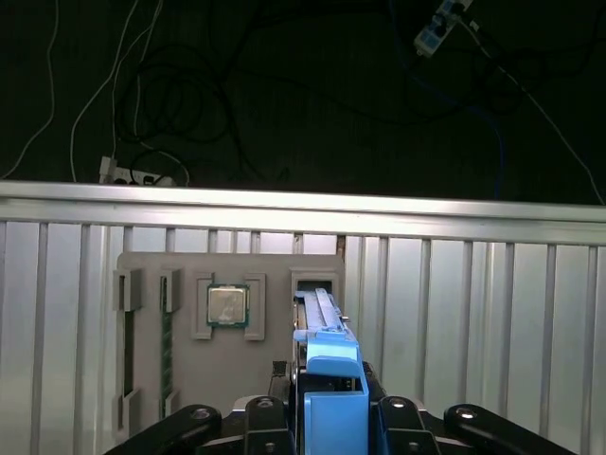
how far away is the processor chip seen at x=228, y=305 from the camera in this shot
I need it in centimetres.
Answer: 32.8 cm.
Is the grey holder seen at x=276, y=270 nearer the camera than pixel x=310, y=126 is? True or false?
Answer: True.
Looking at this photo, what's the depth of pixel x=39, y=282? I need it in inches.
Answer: 13.7 in.
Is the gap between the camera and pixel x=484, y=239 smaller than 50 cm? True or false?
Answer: True.
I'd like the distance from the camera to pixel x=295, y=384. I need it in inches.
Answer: 5.2 in.
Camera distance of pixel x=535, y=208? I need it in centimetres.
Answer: 34.9 cm.
